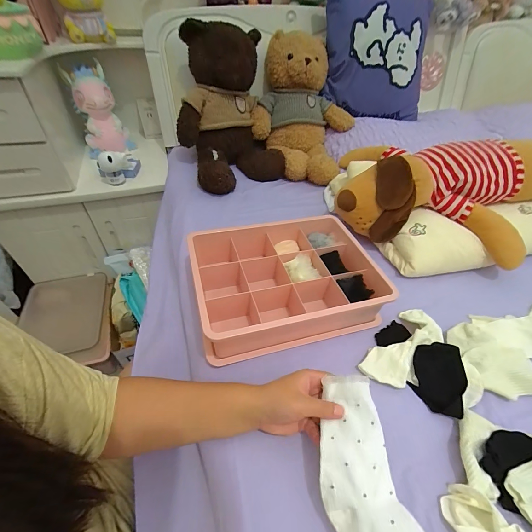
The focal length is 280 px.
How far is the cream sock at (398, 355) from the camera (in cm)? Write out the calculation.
Edges: (430, 316), (379, 383)
True size ≈ 12.8 cm
Size in pixels = sqrt((430 - 379)^2 + (383 - 316)^2) = 84 px
Depth = focal length * true size / size in pixels = 280 * 12.8 / 84 = 42.7 cm
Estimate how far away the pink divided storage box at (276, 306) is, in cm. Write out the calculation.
Edges: (200, 323), (397, 290)
True size ≈ 34.6 cm
Size in pixels = sqrt((397 - 200)^2 + (323 - 290)^2) = 200 px
Depth = focal length * true size / size in pixels = 280 * 34.6 / 200 = 48.4 cm
